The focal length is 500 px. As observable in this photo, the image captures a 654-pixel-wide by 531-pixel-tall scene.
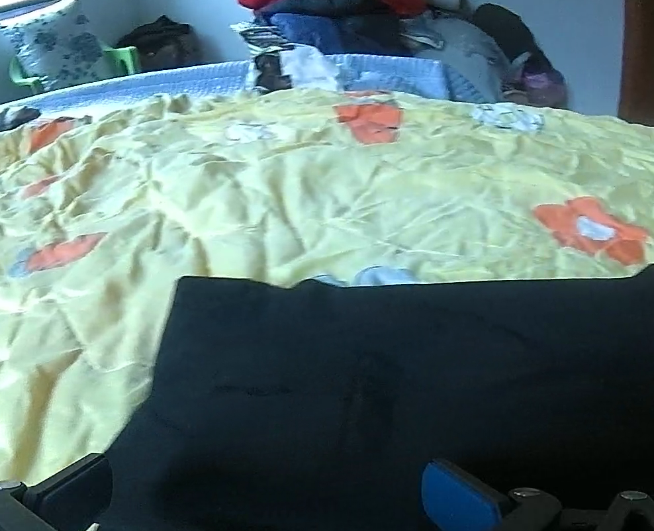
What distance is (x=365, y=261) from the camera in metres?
0.316

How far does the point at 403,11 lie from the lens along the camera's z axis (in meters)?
1.743

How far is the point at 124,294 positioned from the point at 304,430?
0.172 m

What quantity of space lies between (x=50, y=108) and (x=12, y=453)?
1187mm

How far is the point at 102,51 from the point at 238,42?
78.3 centimetres

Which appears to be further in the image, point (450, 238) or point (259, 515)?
point (450, 238)

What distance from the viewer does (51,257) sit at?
1.169 ft

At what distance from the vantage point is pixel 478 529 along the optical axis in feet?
0.321

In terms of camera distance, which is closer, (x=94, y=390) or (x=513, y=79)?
(x=94, y=390)

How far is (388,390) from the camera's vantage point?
0.198 meters

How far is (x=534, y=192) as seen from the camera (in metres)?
0.401

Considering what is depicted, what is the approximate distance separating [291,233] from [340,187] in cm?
8.5

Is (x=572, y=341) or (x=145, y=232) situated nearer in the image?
(x=572, y=341)

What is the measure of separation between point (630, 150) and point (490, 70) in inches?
57.15

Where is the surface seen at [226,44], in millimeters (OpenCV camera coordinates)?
(-515, -1240, 2513)

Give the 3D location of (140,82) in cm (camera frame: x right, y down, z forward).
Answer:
(-43.4, -46.0, 108.7)

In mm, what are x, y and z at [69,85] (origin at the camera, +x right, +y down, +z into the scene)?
(-1066, -819, 1823)

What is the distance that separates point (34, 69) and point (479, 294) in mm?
2159

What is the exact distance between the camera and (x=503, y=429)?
0.180 metres

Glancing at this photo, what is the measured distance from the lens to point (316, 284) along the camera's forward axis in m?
0.253

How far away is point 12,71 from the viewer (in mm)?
1728

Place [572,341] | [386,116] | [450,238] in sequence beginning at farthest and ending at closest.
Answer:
[386,116], [450,238], [572,341]

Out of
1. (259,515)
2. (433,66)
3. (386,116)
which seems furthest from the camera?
(433,66)
